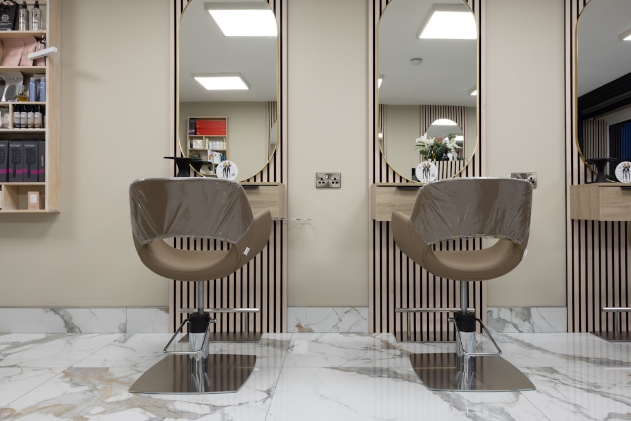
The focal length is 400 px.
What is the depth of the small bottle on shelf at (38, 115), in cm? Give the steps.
Opposite edges: (38, 105), (38, 128)
Actual span ≈ 15.5 cm
Apparent span = 128 - 105 = 23 px
Depth = focal length * actual span / apparent span = 400 * 15.5 / 23 = 269.6 cm
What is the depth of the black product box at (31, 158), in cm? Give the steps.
Opposite edges: (30, 140), (30, 181)
Actual span ≈ 27.6 cm
Apparent span = 181 - 140 = 41 px
Depth = focal length * actual span / apparent span = 400 * 27.6 / 41 = 269.3 cm
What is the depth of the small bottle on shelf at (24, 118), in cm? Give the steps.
Opposite edges: (24, 105), (23, 128)
Actual span ≈ 15.5 cm
Apparent span = sqrt((24 - 23)^2 + (128 - 105)^2) = 23 px
Depth = focal length * actual span / apparent span = 400 * 15.5 / 23 = 269.6 cm
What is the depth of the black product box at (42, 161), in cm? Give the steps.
Opposite edges: (41, 140), (41, 182)
Actual span ≈ 28.2 cm
Apparent span = 182 - 140 = 42 px
Depth = focal length * actual span / apparent span = 400 * 28.2 / 42 = 268.6 cm
